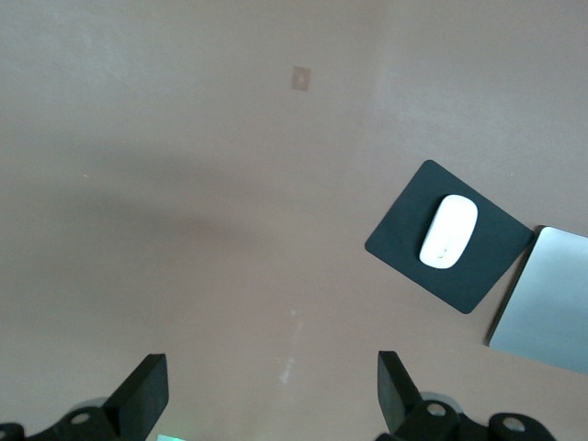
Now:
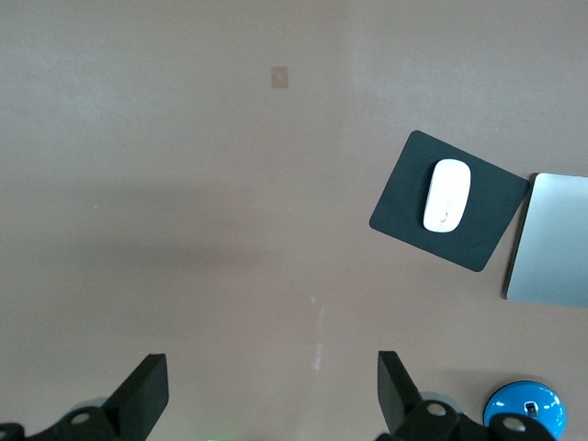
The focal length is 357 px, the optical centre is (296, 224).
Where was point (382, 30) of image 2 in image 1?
[415, 51]
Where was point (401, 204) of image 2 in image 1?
[401, 232]
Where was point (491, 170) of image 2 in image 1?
[499, 214]
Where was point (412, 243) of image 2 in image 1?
[405, 273]
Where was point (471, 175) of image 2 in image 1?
[478, 215]
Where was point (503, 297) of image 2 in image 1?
[486, 343]
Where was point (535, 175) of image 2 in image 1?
[541, 227]
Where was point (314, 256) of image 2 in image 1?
[302, 268]
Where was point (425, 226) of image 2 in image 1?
[421, 259]
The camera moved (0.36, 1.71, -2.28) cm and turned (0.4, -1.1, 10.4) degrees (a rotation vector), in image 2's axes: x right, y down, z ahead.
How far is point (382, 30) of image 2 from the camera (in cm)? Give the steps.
Same point in image 1: (415, 51)
Lens distortion: small
With the camera's turn undone = (415, 51) rotated by (-0.4, 1.1, -10.4) degrees = (389, 34)
Shift in x = 389 − 382 = 7 px, too small to triangulate
Depth ≈ 49.6 cm
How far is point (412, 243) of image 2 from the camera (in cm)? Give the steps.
Same point in image 1: (405, 273)
Lens distortion: small
With the camera's turn undone = (405, 273) rotated by (-0.4, 1.1, -10.4) degrees = (420, 255)
Shift in y = 255 − 243 = 12 px
Pixels from centre = 255 − 224 = 31 px
Depth = (focal length × move down − pixels from centre × move ahead) ÷ shift = (357 × 1.71 − 31 × (-2.28)) ÷ 12 = (610.47 − (-70.68)) ÷ 12 = 681.15 ÷ 12 = 56.8 cm
